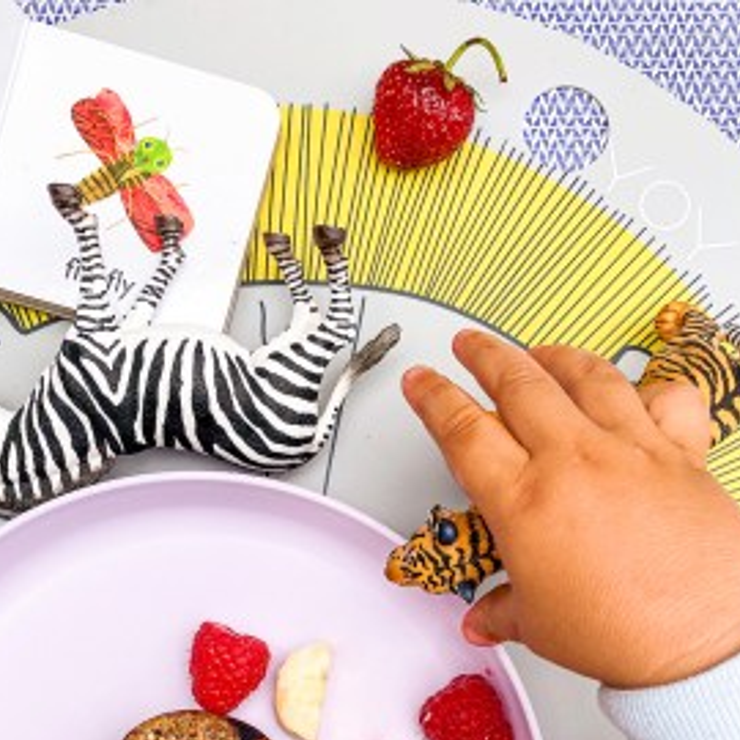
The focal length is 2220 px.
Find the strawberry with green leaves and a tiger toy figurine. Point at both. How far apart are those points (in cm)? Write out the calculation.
Strawberry with green leaves: pixel (426, 108), depth ≈ 61.5 cm
Tiger toy figurine: pixel (678, 360), depth ≈ 60.3 cm
Offset in the image plane ≈ 9.8 cm
Depth offset = 61.5 - 60.3 = 1.2 cm
Total distance = √(offset in the image plane² + depth offset²) = √(9.8² + 1.2²) = 9.9 cm
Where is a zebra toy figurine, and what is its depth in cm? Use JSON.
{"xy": [163, 382], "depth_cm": 60.5}
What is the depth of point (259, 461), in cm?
61.5
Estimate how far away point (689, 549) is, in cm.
53.8
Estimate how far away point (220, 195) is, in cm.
62.5
